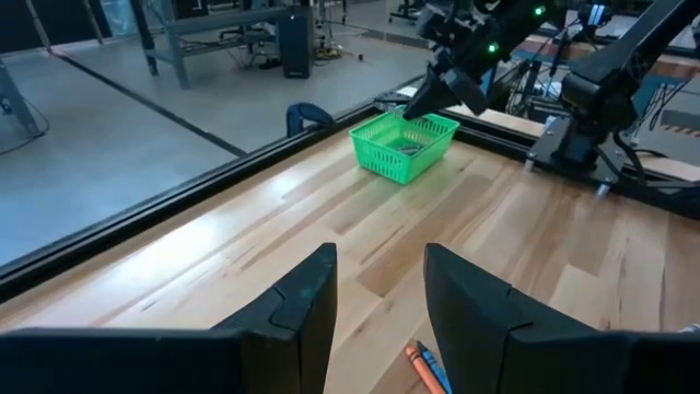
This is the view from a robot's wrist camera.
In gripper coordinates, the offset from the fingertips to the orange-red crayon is 4.4 centimetres to the right, 17.3 centimetres down and 13.7 centimetres forward.
